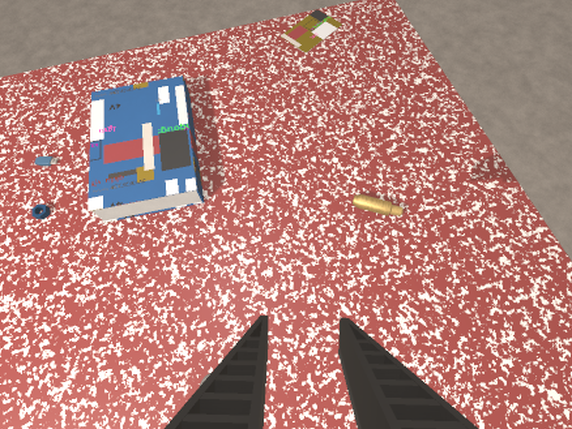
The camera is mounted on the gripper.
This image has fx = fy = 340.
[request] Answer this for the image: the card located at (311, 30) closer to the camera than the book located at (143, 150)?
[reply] no
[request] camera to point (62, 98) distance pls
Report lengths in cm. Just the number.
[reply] 48
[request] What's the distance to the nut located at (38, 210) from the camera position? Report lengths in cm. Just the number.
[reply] 40
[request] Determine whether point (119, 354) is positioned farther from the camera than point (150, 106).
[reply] no
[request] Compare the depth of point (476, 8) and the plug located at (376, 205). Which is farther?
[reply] point (476, 8)
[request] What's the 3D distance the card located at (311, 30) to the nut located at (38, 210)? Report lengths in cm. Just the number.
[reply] 45
